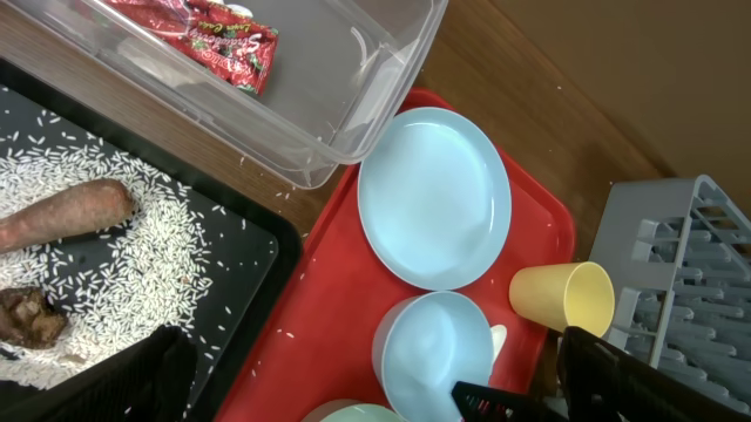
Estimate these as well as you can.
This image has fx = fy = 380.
After spinning the image half a turn, is the yellow cup on the left-hand side? Yes.
Always grabbing the leftmost remaining item in view, which of the yellow cup or the red snack wrapper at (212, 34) gets picked second? The yellow cup.
Rotate the picture 90 degrees anticlockwise: which edge, bottom or top, is the black tray at (247, 288) now closer to? Bottom.
After spinning the image a half circle, would the red snack wrapper lie right or left of centre? Right.
